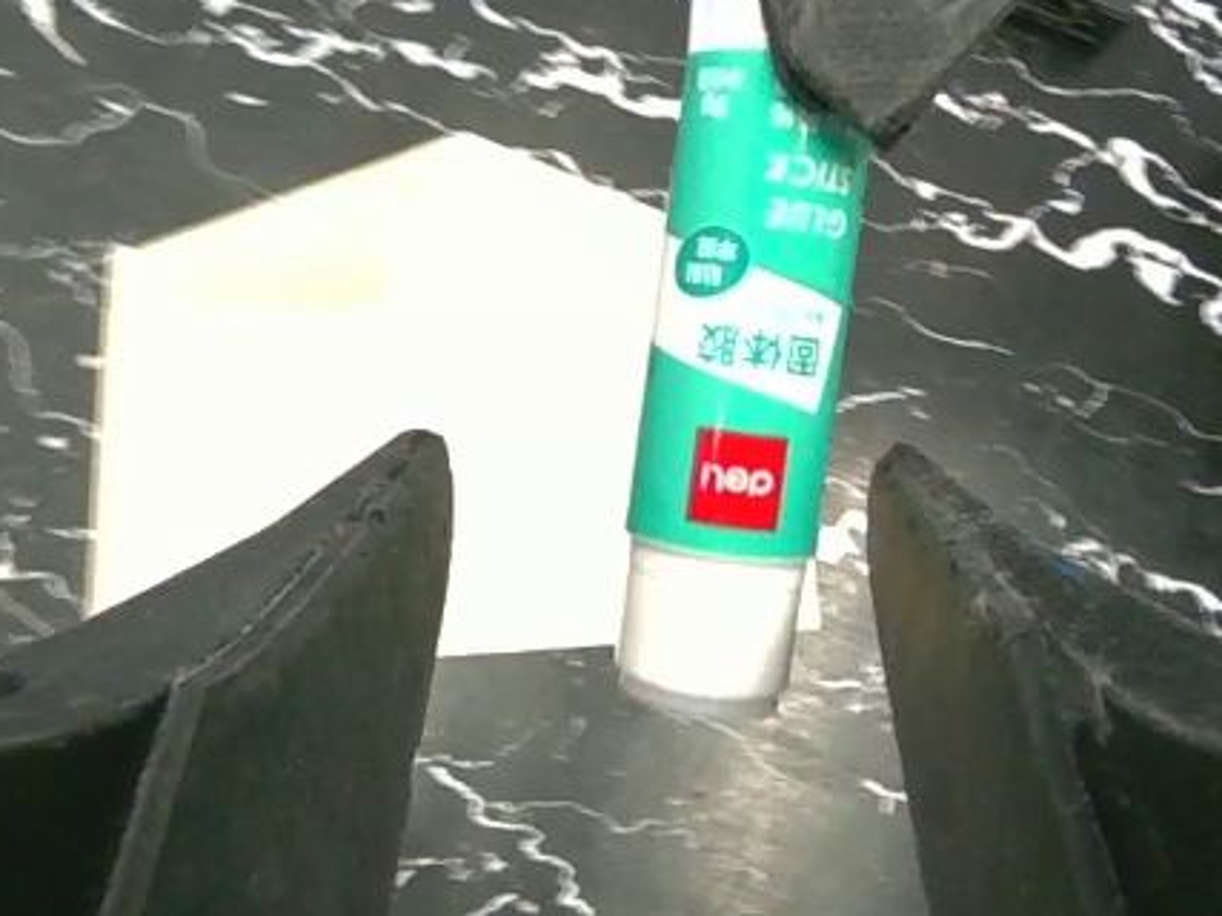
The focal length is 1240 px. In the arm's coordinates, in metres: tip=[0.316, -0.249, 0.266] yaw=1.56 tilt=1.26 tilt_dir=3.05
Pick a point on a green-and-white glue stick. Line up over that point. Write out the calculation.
Green-and-white glue stick: pixel (739, 330)
Where the gripper would land: (653, 459)
Offset right in the image ≈ -0.001 m
Offset up in the image ≈ 0.003 m
Image right, in the arm's axes = (cos(yaw), sin(yaw)) = (cos(1.56), sin(1.56)) = (0.011, 1.000)
Image up, in the arm's axes = (-sin(yaw), cos(yaw)) = (-1.000, 0.011)
Move = offset right · image right + offset up · image up = -0.001 · (0.011, 1.000) + 0.003 · (-1.000, 0.011) = (-0.003, -0.001) m
New position = tip + move = (0.316, -0.249) + (-0.003, -0.001) = (0.313, -0.250) m
Distance to move = √((-0.003)² + (-0.001)²) = 0.003 m
Lined up before the move (within 0.02 m)? 0.003 < 0.02, so yes
